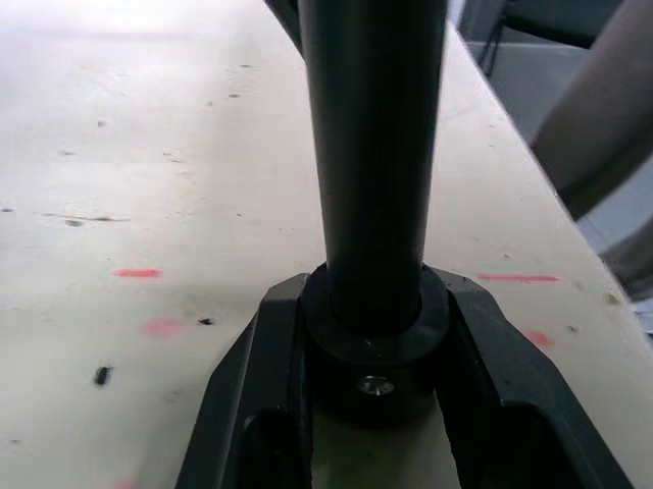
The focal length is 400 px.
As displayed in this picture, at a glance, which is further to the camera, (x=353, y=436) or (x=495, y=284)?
(x=495, y=284)

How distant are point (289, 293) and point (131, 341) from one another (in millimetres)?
47

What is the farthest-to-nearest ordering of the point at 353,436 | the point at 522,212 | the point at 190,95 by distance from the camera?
the point at 190,95, the point at 522,212, the point at 353,436

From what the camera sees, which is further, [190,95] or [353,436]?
[190,95]

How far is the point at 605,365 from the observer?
0.099 meters

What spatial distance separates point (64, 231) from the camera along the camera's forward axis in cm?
12.3

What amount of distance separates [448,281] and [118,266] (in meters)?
0.090

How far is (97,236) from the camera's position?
4.81 inches

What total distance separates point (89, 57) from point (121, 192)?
122 millimetres

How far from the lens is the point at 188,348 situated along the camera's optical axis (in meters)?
0.097

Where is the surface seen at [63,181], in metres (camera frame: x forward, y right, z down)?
(0.140, -0.092, -0.021)

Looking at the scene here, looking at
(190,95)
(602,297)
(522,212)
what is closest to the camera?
(602,297)

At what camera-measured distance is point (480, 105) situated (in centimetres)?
18.8

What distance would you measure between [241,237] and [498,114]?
0.136 metres

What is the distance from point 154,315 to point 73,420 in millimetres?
29

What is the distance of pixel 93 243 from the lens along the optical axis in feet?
0.394

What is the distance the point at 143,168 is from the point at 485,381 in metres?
0.134

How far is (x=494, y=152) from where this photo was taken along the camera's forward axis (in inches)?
6.35

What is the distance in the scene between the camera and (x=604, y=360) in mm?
99

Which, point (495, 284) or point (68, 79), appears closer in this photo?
point (495, 284)

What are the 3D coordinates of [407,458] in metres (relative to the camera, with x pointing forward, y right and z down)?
(0.082, 0.017, 0.045)

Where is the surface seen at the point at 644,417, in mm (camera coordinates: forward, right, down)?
(90, 72, 40)

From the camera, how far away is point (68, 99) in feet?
0.590
